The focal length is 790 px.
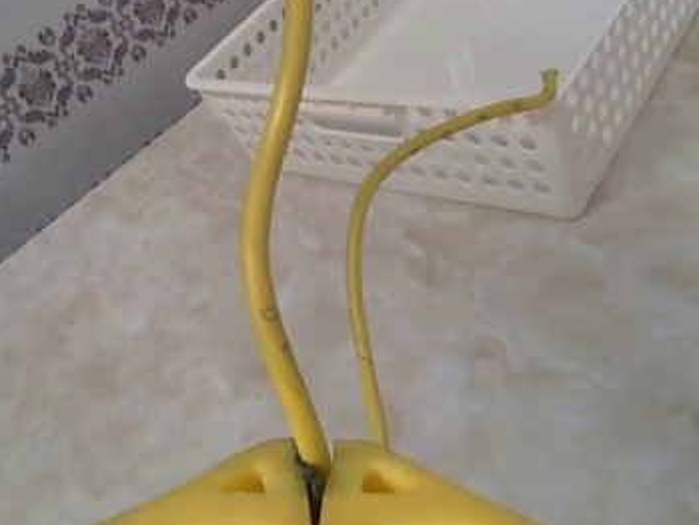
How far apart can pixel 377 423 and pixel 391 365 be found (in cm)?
3.6

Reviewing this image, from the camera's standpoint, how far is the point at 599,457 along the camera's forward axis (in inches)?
12.19

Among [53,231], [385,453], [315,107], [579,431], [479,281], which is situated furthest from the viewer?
[53,231]

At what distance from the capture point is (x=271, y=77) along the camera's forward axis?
53.6 cm

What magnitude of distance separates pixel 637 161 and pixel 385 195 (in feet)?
0.461

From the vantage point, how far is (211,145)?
1.912 feet

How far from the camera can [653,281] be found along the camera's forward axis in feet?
1.168

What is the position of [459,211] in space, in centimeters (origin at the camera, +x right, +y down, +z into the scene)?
(6.0, -2.9, 43.4)

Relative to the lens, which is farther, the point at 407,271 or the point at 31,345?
the point at 31,345

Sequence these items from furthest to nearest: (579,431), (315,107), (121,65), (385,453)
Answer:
(121,65) → (315,107) → (579,431) → (385,453)

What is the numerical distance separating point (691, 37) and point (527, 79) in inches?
3.85

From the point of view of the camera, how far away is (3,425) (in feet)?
1.455

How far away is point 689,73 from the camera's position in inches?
17.56

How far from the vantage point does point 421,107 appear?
0.375 m

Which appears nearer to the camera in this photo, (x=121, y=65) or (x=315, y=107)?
(x=315, y=107)

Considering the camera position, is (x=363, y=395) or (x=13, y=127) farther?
(x=13, y=127)

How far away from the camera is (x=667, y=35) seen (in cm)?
44.1

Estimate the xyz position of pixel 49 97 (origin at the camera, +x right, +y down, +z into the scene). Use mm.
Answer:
(-244, -134, 619)

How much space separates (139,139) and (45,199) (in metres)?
0.097

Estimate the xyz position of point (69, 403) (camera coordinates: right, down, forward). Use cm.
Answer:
(-15.5, 7.7, 43.6)

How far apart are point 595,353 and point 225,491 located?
286 mm

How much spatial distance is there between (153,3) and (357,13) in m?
0.188

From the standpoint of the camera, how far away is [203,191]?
21.32 inches
